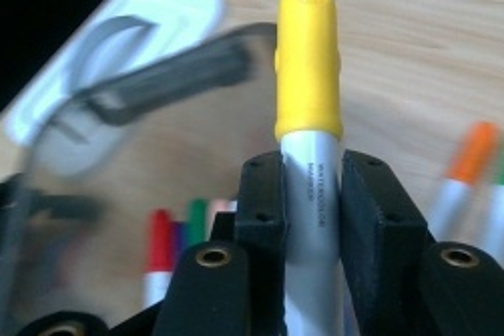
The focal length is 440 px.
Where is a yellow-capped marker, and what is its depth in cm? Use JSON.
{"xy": [306, 55], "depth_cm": 12.3}
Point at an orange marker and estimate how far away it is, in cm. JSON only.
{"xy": [480, 143], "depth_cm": 26.6}
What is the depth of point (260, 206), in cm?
8.2
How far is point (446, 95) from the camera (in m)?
0.31
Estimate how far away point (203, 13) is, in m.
0.45
